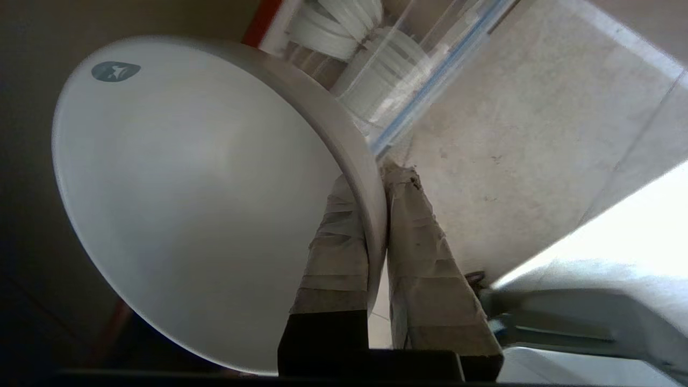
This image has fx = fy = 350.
What is the depth value of point [596, 173]? Tell me briefly.
I'd say 57.4 cm.
How far is point [560, 227] from me, looking through this camera? Tell me briefly.
It's roughly 62.6 cm from the lens.
Is point [643, 360] in front of point [561, 33], as seen from the camera?
yes
